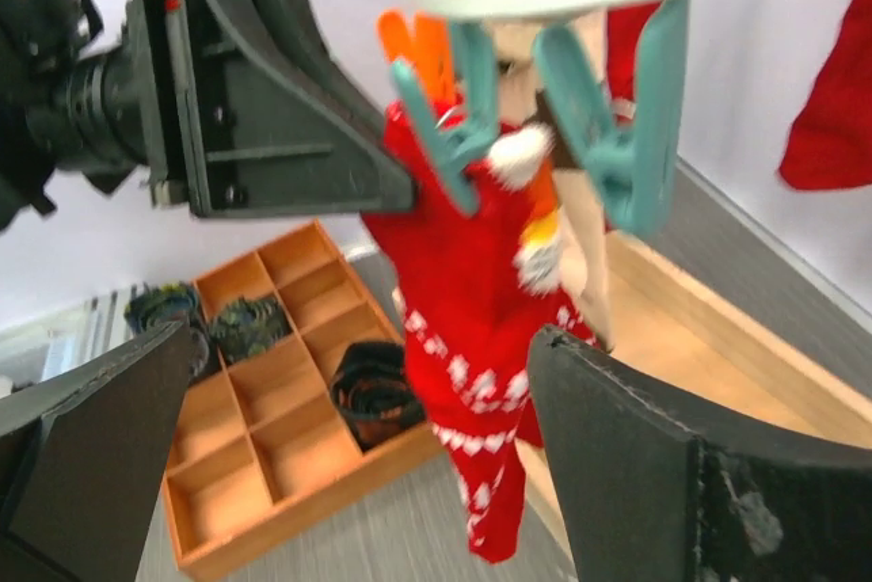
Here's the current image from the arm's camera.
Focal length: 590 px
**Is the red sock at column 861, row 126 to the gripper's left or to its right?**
Right

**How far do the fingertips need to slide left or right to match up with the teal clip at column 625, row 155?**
Right: 6.8 centimeters

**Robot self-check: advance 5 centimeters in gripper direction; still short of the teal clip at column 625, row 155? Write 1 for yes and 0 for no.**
0

